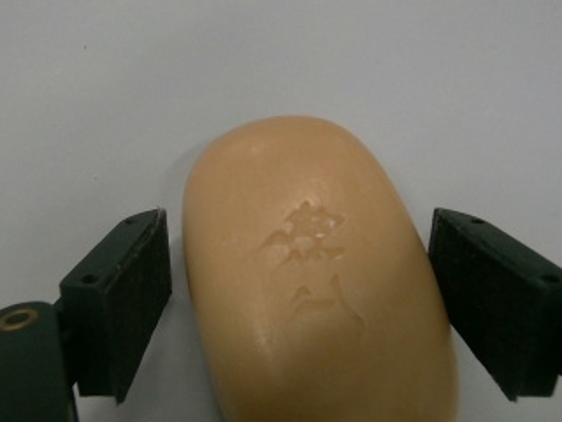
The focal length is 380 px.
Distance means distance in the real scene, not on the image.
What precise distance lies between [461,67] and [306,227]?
3.79 inches

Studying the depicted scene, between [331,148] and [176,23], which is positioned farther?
[176,23]

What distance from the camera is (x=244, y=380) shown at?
0.08m

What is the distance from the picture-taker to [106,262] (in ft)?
0.22

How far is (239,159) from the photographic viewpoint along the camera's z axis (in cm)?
9.6

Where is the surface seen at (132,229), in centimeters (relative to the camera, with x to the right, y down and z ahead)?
(-3.2, 0.4, 8.0)

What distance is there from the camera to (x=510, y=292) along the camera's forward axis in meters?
0.07

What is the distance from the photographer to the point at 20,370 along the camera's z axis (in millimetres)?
51

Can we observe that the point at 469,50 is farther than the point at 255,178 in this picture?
Yes

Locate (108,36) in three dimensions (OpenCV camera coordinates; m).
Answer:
(-0.063, -0.063, 0.134)

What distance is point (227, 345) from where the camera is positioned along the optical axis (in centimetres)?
8.2

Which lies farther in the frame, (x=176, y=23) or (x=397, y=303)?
(x=176, y=23)

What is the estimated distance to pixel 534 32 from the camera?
0.15 meters

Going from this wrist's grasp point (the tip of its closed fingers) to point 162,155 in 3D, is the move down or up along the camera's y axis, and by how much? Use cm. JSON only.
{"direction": "up", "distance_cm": 2.5}

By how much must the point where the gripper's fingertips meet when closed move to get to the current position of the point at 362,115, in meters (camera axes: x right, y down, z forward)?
(0.025, -0.040, 0.016)

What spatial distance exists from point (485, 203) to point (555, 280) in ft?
0.20

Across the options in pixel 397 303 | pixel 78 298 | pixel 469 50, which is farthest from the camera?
pixel 469 50

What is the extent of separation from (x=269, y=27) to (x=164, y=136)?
0.06 m

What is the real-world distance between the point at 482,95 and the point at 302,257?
0.10m

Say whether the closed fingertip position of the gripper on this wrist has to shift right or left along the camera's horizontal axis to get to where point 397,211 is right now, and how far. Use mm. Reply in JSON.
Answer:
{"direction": "right", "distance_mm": 25}

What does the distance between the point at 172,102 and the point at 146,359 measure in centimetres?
8.1

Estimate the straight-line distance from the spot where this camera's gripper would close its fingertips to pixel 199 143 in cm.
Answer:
4.2

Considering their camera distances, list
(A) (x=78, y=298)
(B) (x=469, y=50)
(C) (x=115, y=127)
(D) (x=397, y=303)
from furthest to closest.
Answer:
(B) (x=469, y=50) → (C) (x=115, y=127) → (D) (x=397, y=303) → (A) (x=78, y=298)

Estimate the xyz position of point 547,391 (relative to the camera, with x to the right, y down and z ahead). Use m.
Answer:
(0.046, 0.031, 0.069)

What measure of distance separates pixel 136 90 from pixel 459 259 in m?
0.11

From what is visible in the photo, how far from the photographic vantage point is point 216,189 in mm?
93

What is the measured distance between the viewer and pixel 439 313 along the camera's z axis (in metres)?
0.08
